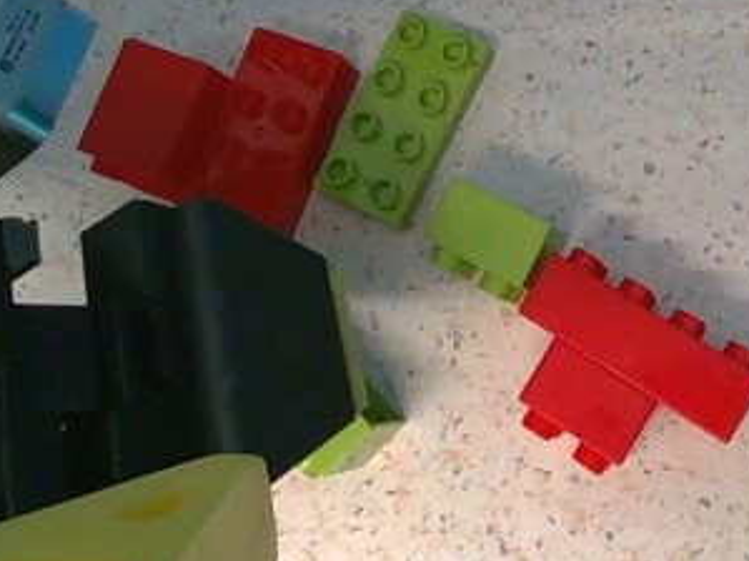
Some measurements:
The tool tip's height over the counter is 7.7 inches.
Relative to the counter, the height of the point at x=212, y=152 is 0.7 inches.
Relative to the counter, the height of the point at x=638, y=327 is 1.2 inches.
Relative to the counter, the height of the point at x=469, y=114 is 0.0 inches.
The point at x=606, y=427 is 1.2 inches above the counter.
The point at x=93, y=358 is 5.2 inches above the counter.
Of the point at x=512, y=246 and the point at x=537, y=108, the point at x=537, y=108 is lower.
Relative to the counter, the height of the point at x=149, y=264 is 4.8 inches.
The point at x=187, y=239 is 4.6 inches above the counter.
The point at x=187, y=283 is 4.6 inches above the counter.
